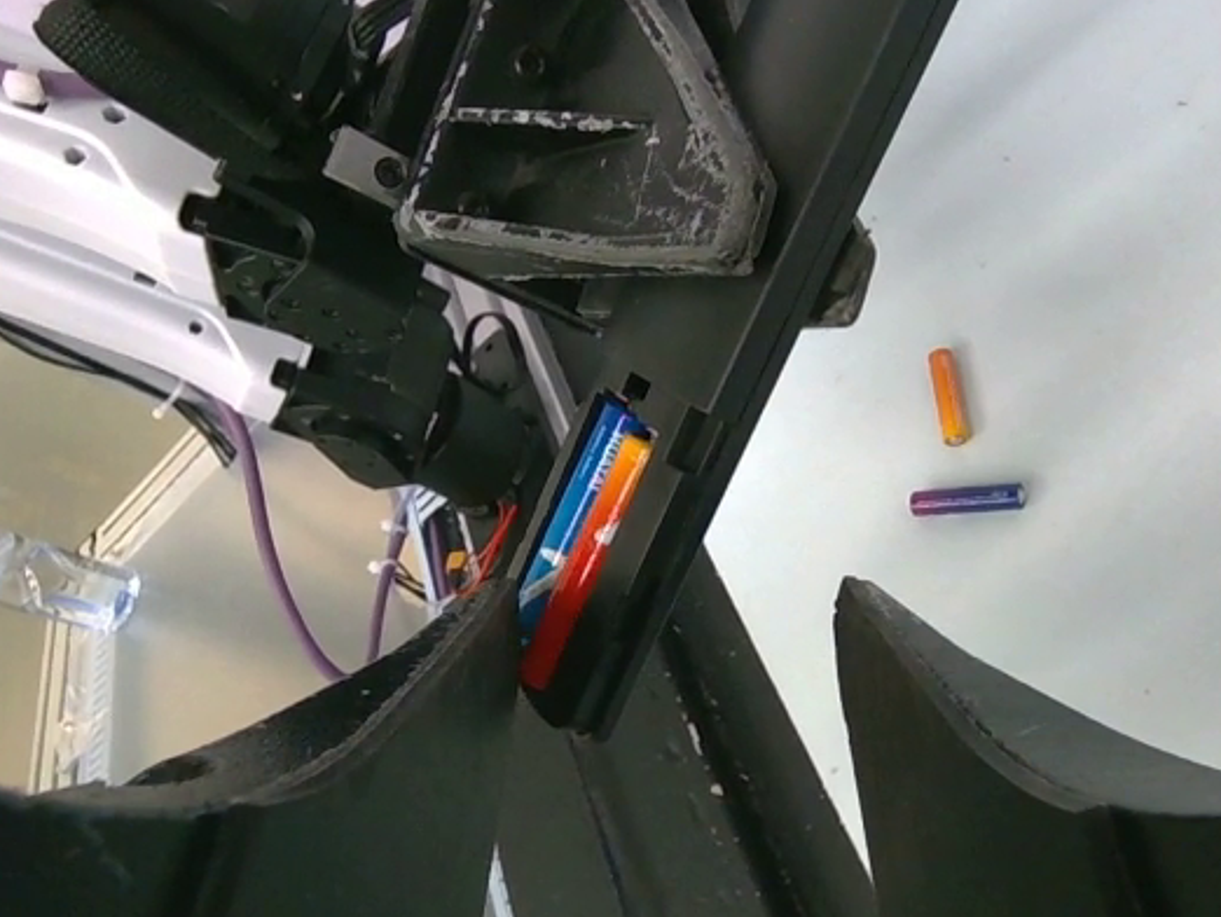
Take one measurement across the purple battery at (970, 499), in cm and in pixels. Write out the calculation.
Real size ≈ 4.3 cm
Opposite edges: (910, 504), (1025, 495)
Size in the image = √((1025 − 910)² + (504 − 495)²) = 115 px
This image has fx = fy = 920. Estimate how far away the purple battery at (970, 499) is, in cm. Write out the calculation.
Depth = focal length × real size ÷ size in the image = 920 × 4.3 ÷ 115 = 34.4 cm
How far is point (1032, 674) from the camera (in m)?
0.322
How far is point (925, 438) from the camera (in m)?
0.383
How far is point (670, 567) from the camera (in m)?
0.137
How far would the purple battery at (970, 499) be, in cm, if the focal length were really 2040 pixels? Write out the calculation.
Depth = focal length × real size ÷ size in the image = 2040 × 4.3 ÷ 115 = 76.3 cm
